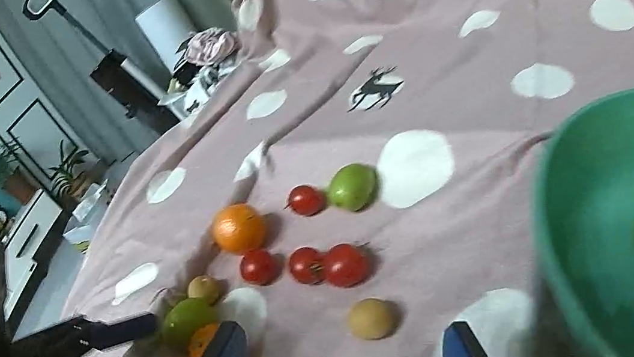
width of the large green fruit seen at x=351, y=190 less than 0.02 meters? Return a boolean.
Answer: false
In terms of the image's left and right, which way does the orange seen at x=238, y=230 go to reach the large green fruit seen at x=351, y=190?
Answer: right
